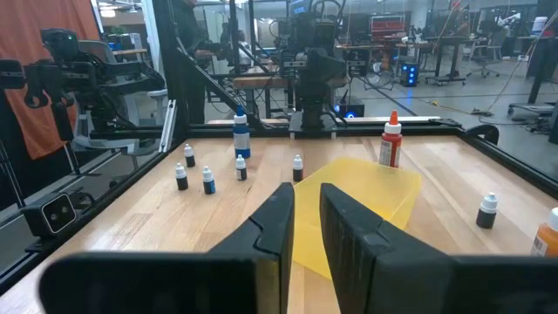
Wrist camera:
[request] the move, not forward, that aims the claw at the small bottle at (486, 209)? Measure in cm. Count right and up as positive.
[reply] 25.8, -13.5
[request] In the direction the gripper is pointing, how far off is the yellow tray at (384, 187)? Measure in cm.
[reply] 26.7
[request] How far does the white cap at (297, 162) sit from the gripper fingertips? Measure in cm.
[reply] 40.2
[request] which way to nudge the arm for the yellow tray, left or right
[reply] right
[request] how far do the fingers have to go forward to get to the small bottle at (486, 209)
Measure in cm.
[reply] 22.0
